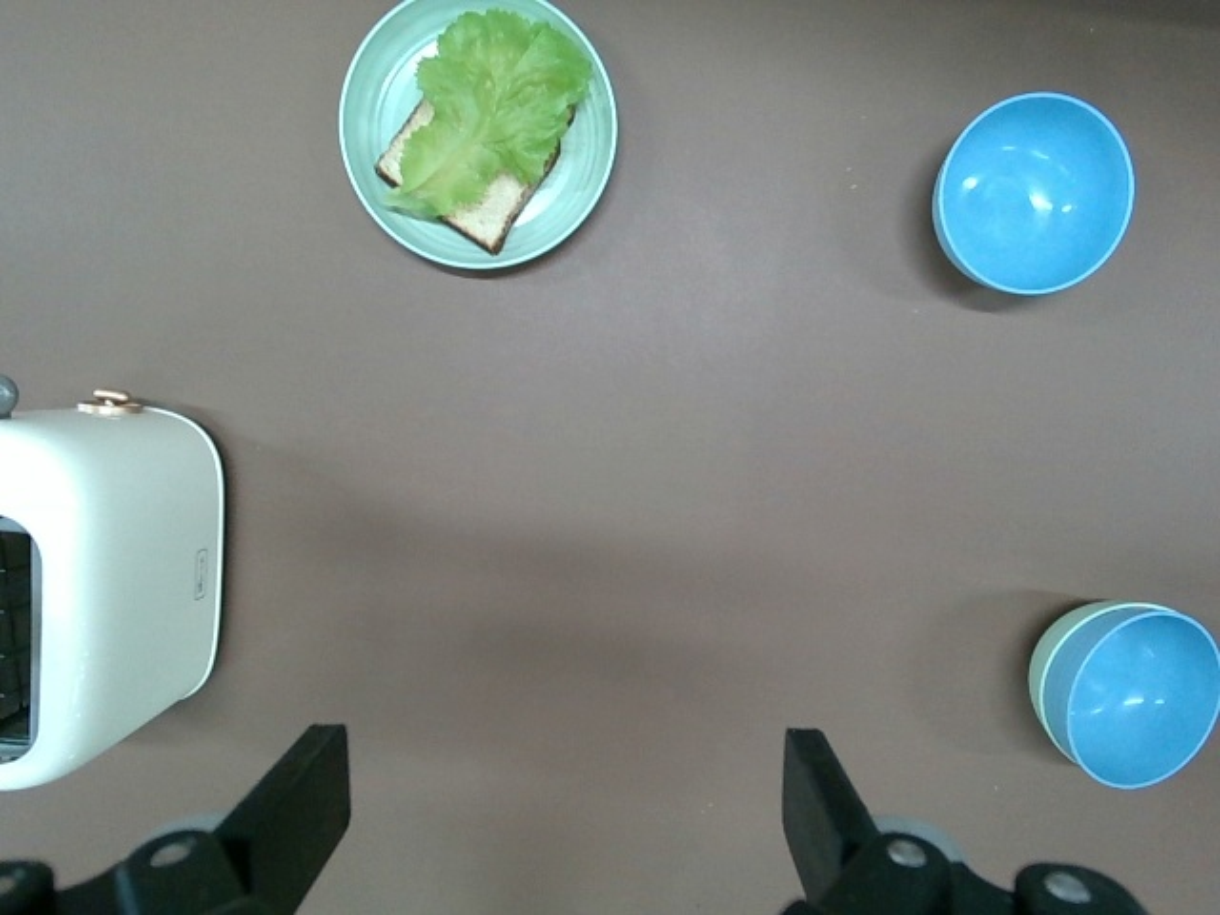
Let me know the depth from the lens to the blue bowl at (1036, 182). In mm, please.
Looks like 543 millimeters.
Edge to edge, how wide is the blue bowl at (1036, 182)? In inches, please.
Around 5.3 inches across.
